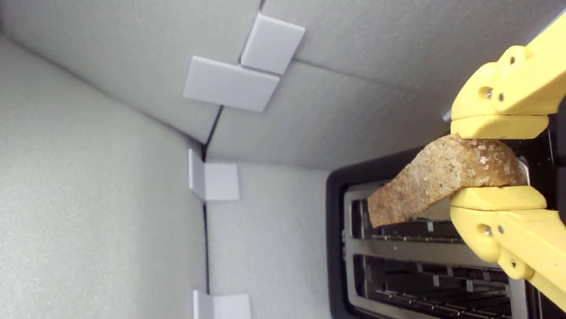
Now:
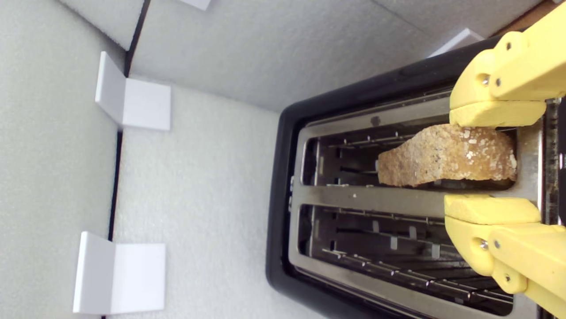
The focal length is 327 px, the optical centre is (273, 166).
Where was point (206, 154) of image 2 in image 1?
[269, 216]
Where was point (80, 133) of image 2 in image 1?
[183, 214]
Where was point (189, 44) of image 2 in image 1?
[249, 133]
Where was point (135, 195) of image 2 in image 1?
[222, 255]
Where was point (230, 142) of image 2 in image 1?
[287, 203]
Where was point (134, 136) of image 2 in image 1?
[215, 208]
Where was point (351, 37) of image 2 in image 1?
[376, 110]
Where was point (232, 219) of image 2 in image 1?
[295, 268]
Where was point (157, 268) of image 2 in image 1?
[244, 313]
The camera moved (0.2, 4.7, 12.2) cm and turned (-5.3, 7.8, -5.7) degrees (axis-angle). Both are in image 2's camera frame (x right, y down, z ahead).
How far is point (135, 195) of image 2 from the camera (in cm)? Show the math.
Same point in image 1: (222, 255)
Lens distortion: small
Corrected for the turn = (222, 255) rotated by (5.3, -7.8, 5.7) degrees = (169, 218)
Disparity in x = 169 − 135 = 34 px
Pixels from centre = 169 − 273 = -104 px
Depth = (focal length × move right − pixels from centre × move ahead) / disparity = (327 × 0.2 − (-104) × 12.2) / 34 = (65.4 − (-1268.8)) / 34 = 1334.2 / 34 = 39.2 cm
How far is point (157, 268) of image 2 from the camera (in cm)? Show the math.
Same point in image 1: (244, 313)
Lens distortion: small
Corrected for the turn = (244, 313) rotated by (5.3, -7.8, 5.7) degrees = (187, 275)
Disparity in x = 187 − 157 = 30 px
Pixels from centre = 187 − 273 = -86 px
Depth = (focal length × move right − pixels from centre × move ahead) / disparity = (327 × 0.2 − (-86) × 12.2) / 30 = (65.4 − (-1049.2)) / 30 = 1114.6 / 30 = 37.2 cm
